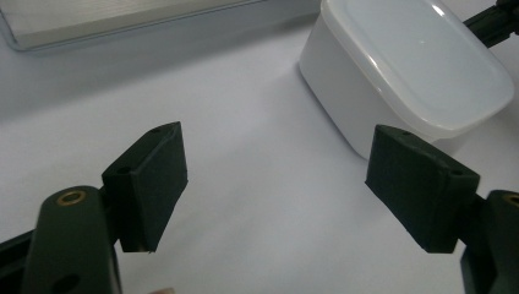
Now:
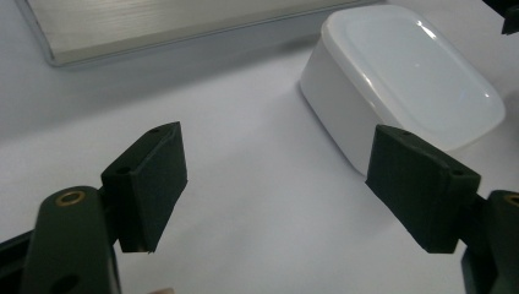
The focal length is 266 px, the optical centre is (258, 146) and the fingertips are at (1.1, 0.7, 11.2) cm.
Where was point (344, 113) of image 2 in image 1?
[347, 97]
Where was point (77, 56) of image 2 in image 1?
[44, 40]
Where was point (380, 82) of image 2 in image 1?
[385, 63]
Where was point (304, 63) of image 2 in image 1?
[302, 42]
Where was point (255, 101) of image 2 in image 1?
[250, 84]
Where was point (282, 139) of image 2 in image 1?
[281, 125]
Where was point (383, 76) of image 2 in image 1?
[388, 55]
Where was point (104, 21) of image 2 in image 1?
[73, 0]
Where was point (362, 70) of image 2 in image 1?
[366, 49]
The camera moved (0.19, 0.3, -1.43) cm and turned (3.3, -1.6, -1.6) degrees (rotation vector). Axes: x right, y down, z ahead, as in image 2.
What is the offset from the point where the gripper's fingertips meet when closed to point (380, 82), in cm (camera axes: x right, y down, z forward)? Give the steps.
Match in image 1: (385, 63)
Lens distortion: small
With the camera's turn undone = (385, 63) rotated by (-3.3, 1.6, 1.6) degrees = (394, 82)
Disparity in x = 394 - 380 = 14 px
Pixels from centre = 394 - 258 = 136 px
Depth = (focal length × move right - pixels from centre × move ahead) / disparity = (266 × 0.19 - 136 × (-1.43)) / 14 = (50.54 - (-194.48)) / 14 = 245.02 / 14 = 17.5 cm
Right of the camera = (x - centre x) × depth / focal length = (380 - 258) × 17.5 / 266 = 8.0 cm
Down from the camera = (y - centre y) × depth / focal length = (82 - 146) × 17.5 / 266 = -4.2 cm
From the fingertips = (right, down, depth) - fingertips = (8.0, -4.2, 17.5) - (1.1, 0.7, 11.2) = (6.9, -4.9, 6.3) cm
If I closed now, would that point be between the fingertips? no
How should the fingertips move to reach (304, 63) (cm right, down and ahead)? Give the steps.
Match in image 1: (302, 42)
Lens distortion: small
With the camera's turn undone = (302, 42) rotated by (-3.3, 1.6, 1.6) degrees = (311, 60)
Disparity in x = 311 - 304 = 7 px, too small to triangulate
Estimated depth ≈ 25.5 cm
Right of the camera = (x - centre x) × depth / focal length = (304 - 258) × 25.5 / 266 = 4.4 cm
Down from the camera = (y - centre y) × depth / focal length = (63 - 146) × 25.5 / 266 = -8.0 cm
From the fingertips = (right, down, depth) - fingertips = (4.4, -8.0, 25.5) - (1.1, 0.7, 11.2) = (3.3, -8.7, 14.3) cm
If I closed now, would that point be between the fingertips? no
